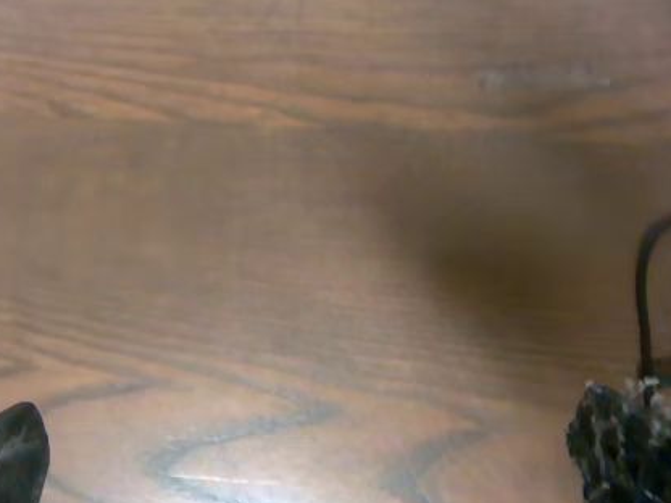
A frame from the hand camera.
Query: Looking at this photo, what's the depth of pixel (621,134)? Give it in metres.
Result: 0.341 m
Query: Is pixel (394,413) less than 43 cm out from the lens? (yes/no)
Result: yes
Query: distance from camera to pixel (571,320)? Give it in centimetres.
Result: 30.8 cm
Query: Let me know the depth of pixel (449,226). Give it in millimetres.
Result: 330 mm
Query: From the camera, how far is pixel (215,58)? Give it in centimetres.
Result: 38.1 cm
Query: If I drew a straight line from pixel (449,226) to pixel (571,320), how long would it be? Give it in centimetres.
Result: 8.7 cm
